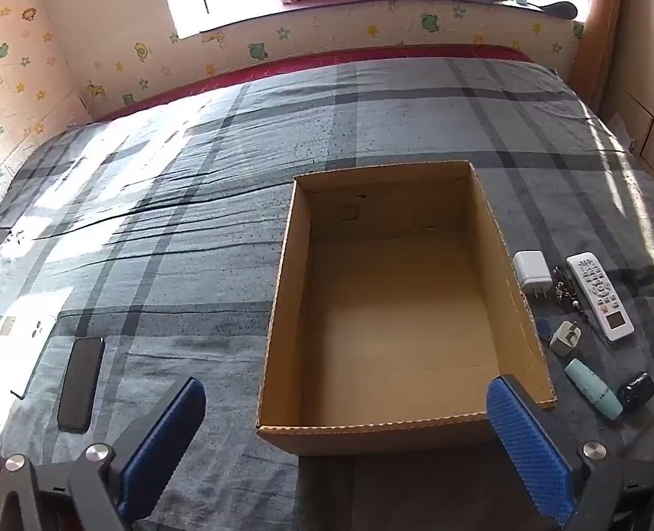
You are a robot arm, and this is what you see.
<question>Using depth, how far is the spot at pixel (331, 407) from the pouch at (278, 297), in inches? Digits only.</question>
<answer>Pouch not visible</answer>
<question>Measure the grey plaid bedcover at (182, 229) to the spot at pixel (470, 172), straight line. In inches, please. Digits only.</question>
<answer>18.7</answer>
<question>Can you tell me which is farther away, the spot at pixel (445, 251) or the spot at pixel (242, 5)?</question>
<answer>spot at pixel (242, 5)</answer>
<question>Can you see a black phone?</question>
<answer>Yes</answer>
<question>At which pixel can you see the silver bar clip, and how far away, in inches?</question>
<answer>Not found</answer>
